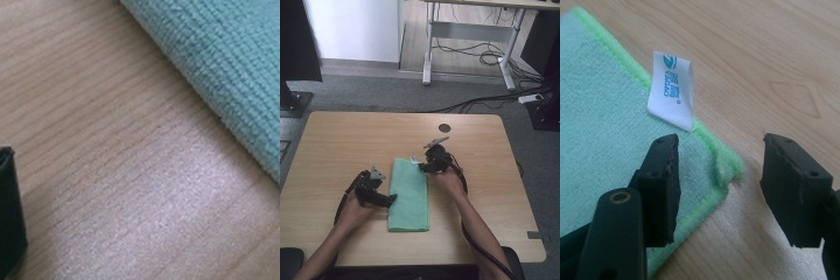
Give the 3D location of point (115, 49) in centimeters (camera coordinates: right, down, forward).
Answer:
(-0.7, -2.7, 12.3)

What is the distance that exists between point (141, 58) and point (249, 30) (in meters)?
0.03

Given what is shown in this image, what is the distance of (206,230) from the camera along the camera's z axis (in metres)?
0.10

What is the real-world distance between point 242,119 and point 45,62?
0.06 metres

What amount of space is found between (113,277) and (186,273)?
17mm

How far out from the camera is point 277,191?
3.67 inches

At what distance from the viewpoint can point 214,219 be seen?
9.6 centimetres

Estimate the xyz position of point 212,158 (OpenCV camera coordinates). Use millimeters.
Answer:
(19, 5, 103)

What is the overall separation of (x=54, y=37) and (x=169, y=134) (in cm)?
4.8

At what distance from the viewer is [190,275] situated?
0.09m

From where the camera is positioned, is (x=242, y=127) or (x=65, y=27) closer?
(x=242, y=127)

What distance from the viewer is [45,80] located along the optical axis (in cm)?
11.9

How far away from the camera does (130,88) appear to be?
4.56 inches

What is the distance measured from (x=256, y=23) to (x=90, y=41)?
0.05 m

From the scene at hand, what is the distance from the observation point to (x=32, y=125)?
113mm

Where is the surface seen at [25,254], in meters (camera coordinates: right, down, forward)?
(-0.027, 0.027, 0.096)

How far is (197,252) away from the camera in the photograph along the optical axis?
0.09 meters

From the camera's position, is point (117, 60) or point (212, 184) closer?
point (212, 184)

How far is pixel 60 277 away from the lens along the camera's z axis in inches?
3.65

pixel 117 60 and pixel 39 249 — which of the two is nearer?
pixel 39 249

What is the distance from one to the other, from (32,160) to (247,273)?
2.40 inches
